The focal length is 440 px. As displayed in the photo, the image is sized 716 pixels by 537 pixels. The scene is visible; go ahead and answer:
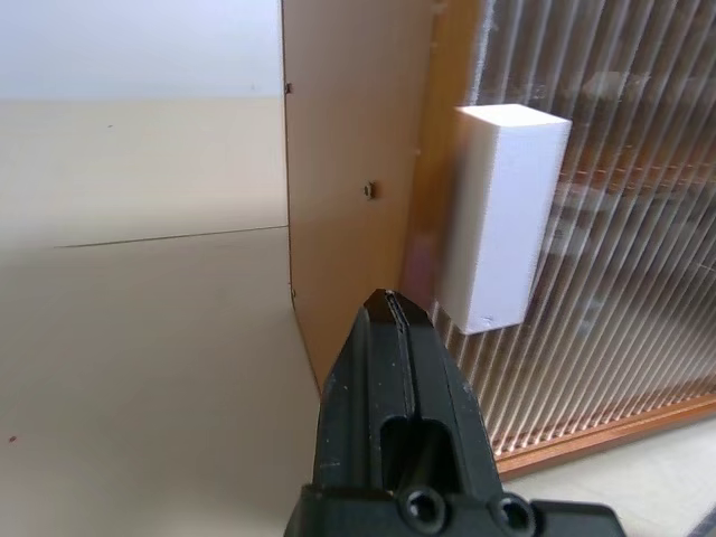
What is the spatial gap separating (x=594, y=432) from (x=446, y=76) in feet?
0.53

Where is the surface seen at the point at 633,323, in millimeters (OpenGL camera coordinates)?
(97, -19, -153)

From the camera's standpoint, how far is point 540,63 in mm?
90

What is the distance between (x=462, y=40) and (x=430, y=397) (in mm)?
68

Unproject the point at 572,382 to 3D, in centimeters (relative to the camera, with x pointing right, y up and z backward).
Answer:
(7.8, -4.1, -15.9)

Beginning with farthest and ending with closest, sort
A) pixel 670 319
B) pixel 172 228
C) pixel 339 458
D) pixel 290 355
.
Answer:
pixel 172 228 → pixel 290 355 → pixel 670 319 → pixel 339 458

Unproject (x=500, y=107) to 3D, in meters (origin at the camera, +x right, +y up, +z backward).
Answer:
(0.029, 0.033, -0.089)

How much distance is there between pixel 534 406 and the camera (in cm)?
15.9

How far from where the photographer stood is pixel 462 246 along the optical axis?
3.79 inches

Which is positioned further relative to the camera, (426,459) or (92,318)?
(92,318)

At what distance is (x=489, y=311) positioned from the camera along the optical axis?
10.2 centimetres

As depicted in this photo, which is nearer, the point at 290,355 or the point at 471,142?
the point at 471,142

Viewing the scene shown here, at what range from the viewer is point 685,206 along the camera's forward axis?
12.9cm

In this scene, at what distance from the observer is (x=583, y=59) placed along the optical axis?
9.3 cm

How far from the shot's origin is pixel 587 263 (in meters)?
0.13

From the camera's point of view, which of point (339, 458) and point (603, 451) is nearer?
point (339, 458)

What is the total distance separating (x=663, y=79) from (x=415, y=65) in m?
0.06

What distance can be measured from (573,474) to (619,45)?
0.16 m

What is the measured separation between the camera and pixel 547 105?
0.10m

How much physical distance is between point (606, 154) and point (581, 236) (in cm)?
2.3

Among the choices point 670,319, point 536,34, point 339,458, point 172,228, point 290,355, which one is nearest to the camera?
point 339,458

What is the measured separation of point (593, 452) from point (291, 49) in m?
0.20

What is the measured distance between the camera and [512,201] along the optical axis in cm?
8.9
